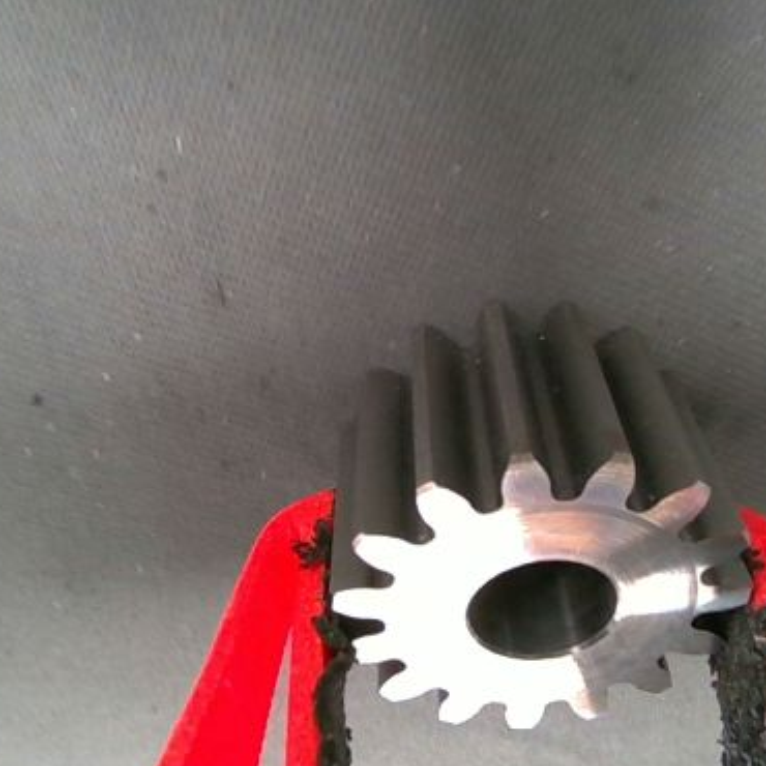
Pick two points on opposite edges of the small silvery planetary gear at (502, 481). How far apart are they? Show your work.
True span: about 4.4 cm
Edge pixels: (444, 335), (596, 714)
Apparent span = sqrt((596 - 444)^2 + (714 - 335)^2) = 408 px
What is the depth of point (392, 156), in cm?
7.9
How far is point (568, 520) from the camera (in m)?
0.073
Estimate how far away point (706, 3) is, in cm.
7.3
